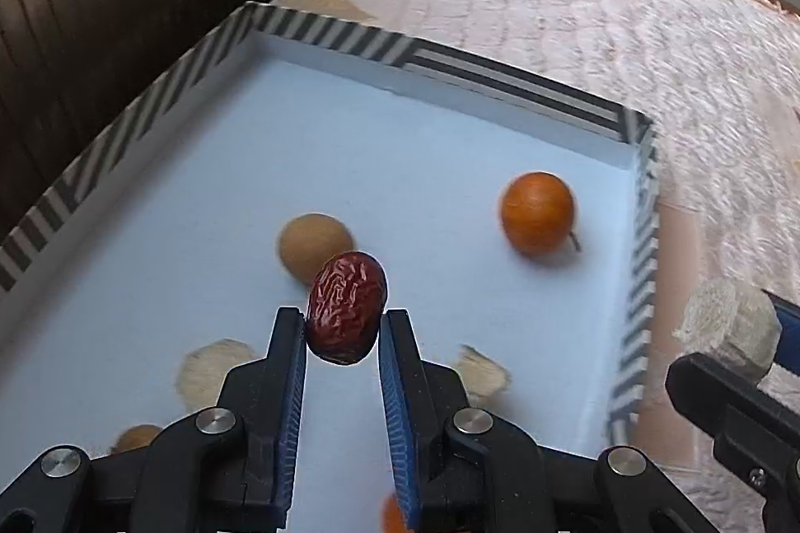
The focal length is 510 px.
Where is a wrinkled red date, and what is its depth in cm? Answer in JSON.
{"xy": [346, 307], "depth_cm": 11.9}
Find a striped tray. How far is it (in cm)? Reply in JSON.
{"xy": [33, 237], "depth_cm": 17.6}
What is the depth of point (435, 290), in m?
0.19
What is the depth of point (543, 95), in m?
0.23
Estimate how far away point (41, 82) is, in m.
0.30
